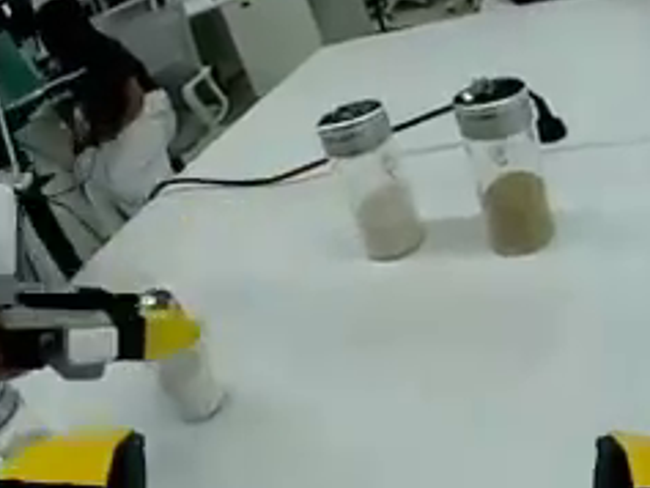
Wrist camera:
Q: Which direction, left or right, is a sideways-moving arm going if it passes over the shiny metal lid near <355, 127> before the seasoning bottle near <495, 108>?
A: right
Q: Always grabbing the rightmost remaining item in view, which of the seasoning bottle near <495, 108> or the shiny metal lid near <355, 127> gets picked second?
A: the shiny metal lid
